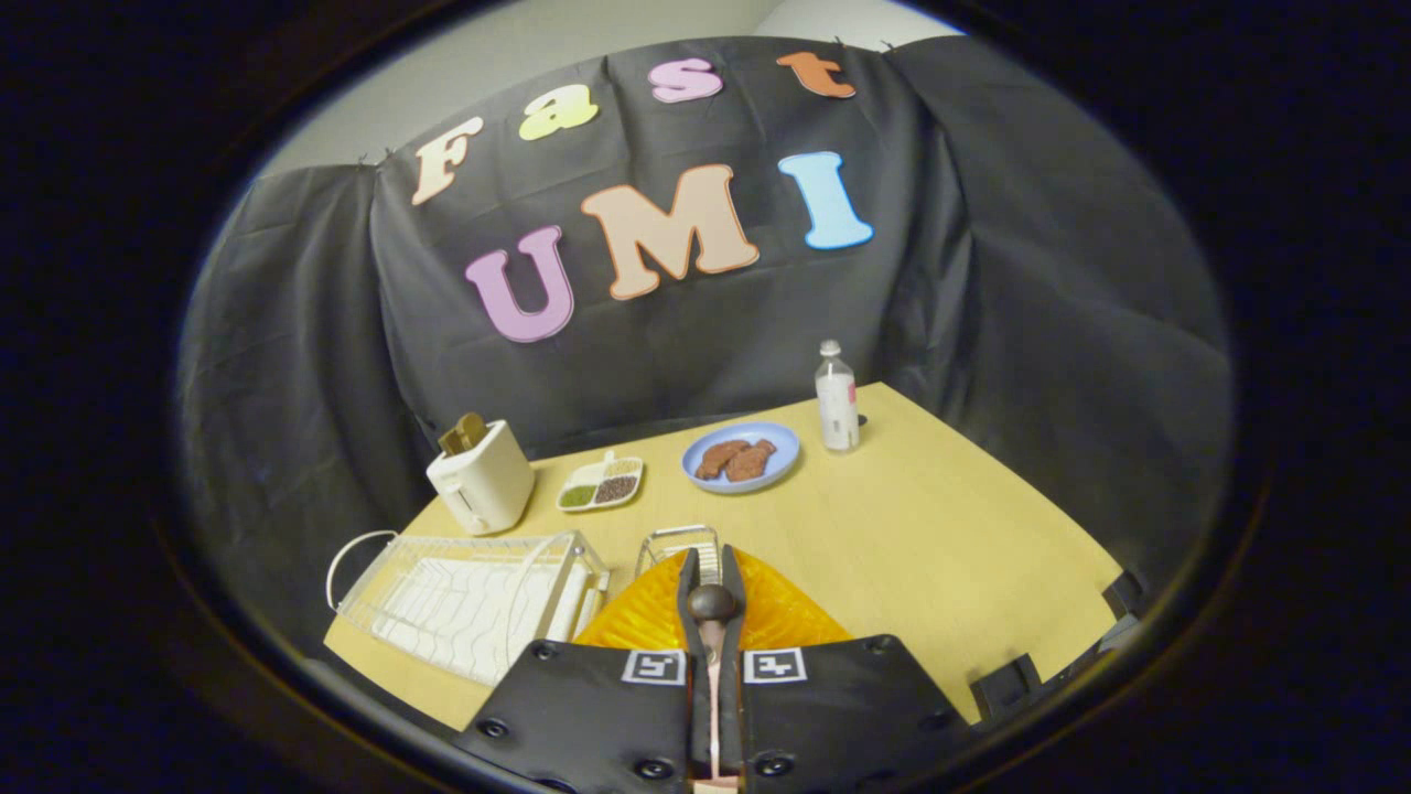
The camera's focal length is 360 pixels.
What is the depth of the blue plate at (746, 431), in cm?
61.8
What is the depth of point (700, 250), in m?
0.77
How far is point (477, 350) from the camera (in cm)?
84.6
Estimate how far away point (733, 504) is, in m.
0.51
